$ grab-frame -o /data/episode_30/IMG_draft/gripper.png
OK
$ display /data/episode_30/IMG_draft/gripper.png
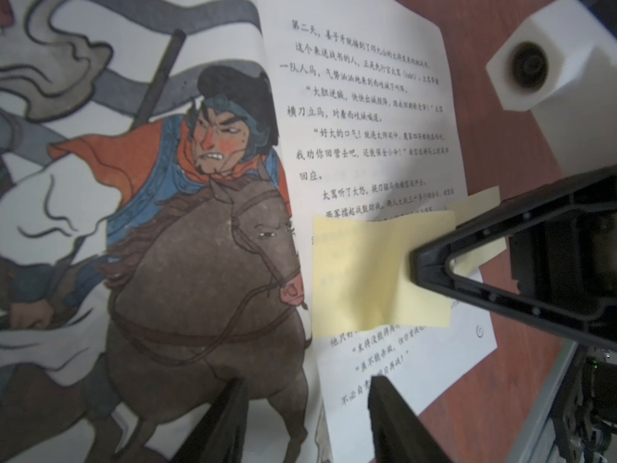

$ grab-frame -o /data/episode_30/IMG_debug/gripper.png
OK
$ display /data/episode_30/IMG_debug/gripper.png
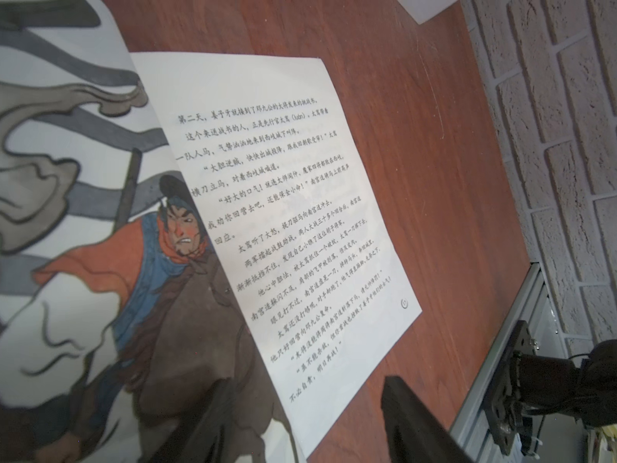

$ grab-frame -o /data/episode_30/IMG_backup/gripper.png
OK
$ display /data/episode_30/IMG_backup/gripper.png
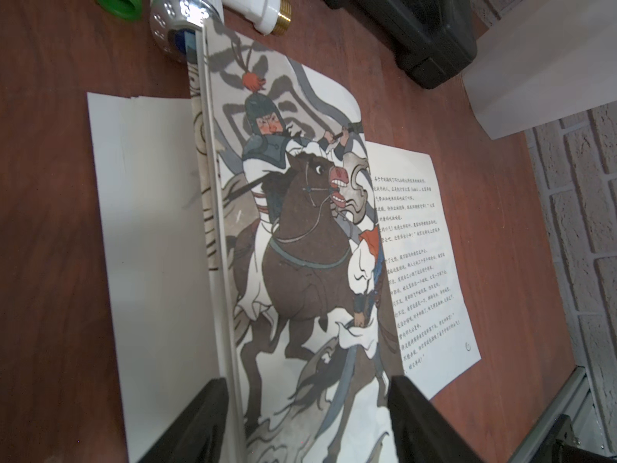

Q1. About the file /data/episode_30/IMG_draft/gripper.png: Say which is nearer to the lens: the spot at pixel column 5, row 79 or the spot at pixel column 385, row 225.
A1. spot at pixel column 5, row 79

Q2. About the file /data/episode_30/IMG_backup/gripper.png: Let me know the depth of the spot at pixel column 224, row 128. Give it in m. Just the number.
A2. 0.124

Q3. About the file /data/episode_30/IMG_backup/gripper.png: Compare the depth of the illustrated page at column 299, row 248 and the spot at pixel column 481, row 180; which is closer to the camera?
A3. illustrated page at column 299, row 248

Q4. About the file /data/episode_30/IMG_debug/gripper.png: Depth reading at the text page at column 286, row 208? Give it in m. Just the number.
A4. 0.170

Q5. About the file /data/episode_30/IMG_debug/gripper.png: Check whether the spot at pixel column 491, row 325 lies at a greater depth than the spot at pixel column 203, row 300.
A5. yes

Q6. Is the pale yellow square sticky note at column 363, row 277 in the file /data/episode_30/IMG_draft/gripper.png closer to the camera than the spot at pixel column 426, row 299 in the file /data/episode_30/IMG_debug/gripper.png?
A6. yes

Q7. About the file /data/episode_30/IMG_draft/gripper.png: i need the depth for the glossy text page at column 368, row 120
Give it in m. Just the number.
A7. 0.135

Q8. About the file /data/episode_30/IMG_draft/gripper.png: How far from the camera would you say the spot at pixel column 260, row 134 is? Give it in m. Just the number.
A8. 0.102

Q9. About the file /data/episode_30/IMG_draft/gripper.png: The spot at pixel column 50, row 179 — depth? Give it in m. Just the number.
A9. 0.072

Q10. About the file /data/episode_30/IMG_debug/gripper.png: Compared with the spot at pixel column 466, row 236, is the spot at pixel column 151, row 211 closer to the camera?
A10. yes

